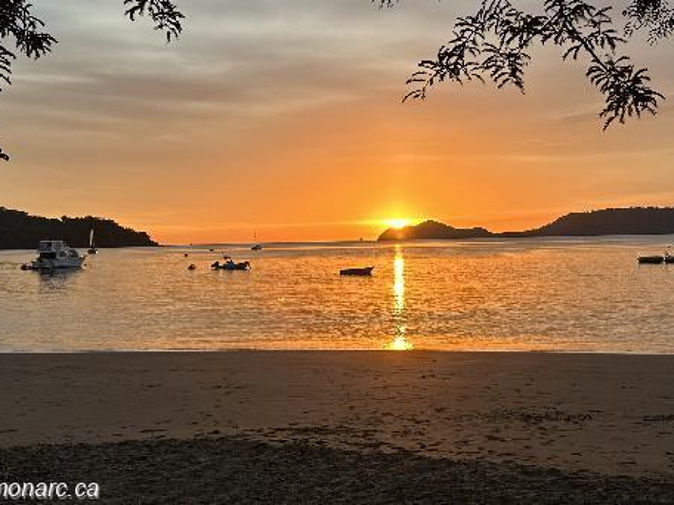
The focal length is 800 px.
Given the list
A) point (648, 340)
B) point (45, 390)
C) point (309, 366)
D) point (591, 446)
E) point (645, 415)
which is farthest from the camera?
point (648, 340)

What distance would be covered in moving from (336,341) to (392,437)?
26824 mm

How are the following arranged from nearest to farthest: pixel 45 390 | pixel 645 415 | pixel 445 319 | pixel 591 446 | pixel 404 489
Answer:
1. pixel 404 489
2. pixel 591 446
3. pixel 645 415
4. pixel 45 390
5. pixel 445 319

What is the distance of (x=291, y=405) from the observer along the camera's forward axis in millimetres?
16700

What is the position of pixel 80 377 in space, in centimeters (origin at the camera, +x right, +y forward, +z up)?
(-699, 2169, -340)

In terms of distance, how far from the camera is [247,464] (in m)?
10.3

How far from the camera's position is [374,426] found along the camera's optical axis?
14.2 m

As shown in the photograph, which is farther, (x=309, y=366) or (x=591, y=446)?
(x=309, y=366)

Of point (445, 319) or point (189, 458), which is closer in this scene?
point (189, 458)

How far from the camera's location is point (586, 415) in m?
15.1

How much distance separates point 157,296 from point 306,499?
72.7 metres

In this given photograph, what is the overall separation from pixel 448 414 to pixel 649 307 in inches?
1863

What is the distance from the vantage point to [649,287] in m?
79.7

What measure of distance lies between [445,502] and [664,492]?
2.49m

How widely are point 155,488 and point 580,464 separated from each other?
595cm

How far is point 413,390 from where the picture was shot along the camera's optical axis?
18.4m

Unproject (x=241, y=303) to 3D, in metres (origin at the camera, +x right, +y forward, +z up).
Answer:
(-8.12, 67.85, -4.35)

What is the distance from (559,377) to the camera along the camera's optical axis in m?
20.7

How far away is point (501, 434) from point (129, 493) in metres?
6.67

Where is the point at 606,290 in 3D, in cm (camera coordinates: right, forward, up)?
(2606, 7710, -365)

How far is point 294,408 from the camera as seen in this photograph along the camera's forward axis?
16.3 metres

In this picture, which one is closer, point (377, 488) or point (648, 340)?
point (377, 488)

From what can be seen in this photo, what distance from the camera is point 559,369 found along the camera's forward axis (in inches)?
881
